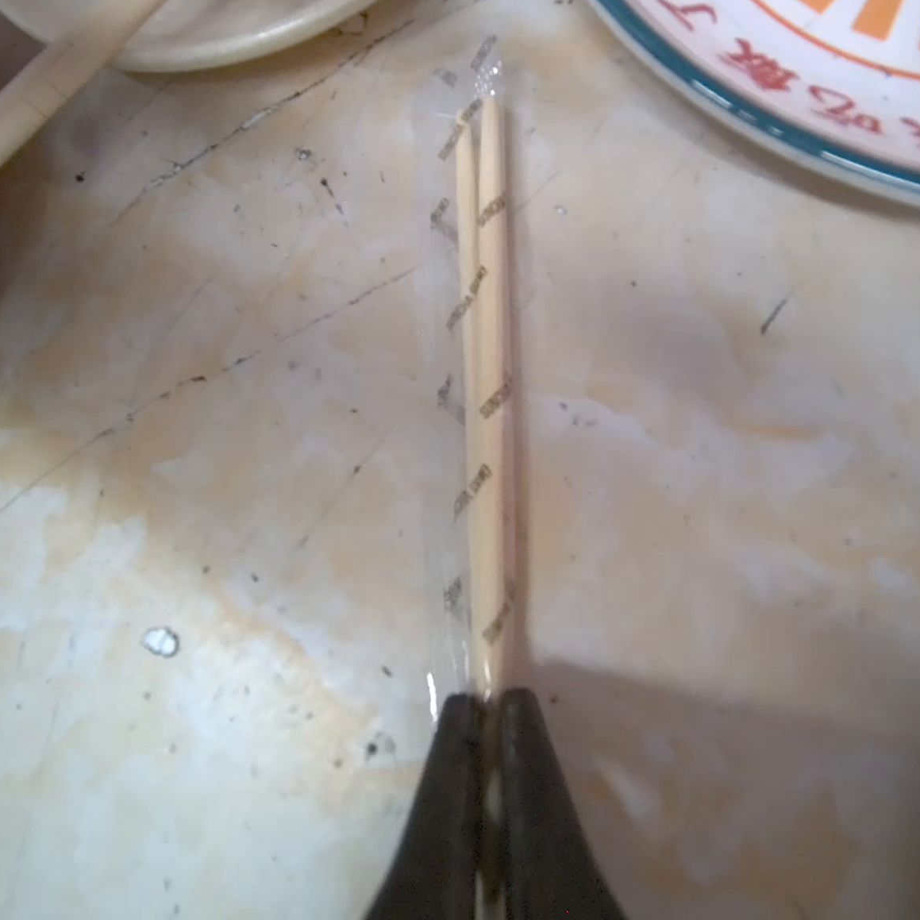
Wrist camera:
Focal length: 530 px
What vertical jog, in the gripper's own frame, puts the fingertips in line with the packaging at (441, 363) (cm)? Up: 4.9 centimeters.
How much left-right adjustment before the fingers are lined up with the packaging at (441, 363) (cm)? Left: 1.1 centimeters.
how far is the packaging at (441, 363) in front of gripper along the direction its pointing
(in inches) 1.9 inches.
